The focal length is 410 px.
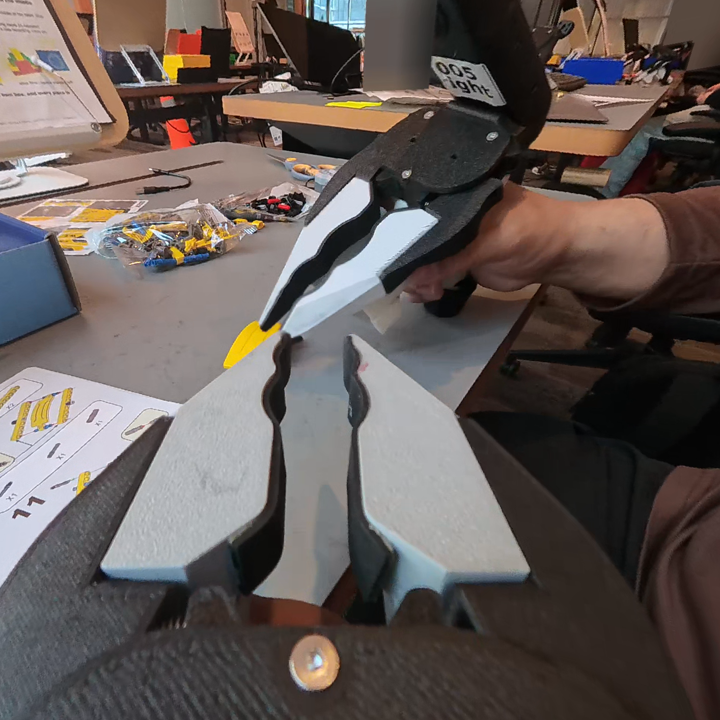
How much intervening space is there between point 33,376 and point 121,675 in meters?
0.24

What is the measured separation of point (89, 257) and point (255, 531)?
15.58 inches

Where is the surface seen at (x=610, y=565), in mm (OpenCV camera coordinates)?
(39, 33, 68)

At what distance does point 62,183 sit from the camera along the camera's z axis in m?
0.55

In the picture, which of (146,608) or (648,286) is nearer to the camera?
(146,608)

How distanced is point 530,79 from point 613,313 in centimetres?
18.6

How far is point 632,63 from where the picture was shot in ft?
9.45

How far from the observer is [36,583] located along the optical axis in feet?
0.18

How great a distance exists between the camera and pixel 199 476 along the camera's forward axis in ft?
0.25

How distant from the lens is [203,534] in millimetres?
65

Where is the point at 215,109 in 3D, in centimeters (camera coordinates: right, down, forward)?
(-77.0, -129.5, 211.8)

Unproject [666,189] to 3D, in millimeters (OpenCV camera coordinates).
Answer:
(1515, -849, 2288)

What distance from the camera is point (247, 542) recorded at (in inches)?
2.57

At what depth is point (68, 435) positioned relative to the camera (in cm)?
18.4

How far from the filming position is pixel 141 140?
14.590 ft

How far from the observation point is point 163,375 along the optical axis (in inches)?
9.04

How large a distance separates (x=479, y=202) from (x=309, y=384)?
12.7cm

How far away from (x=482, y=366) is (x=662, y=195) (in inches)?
6.24

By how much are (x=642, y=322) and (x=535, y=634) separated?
34.2cm
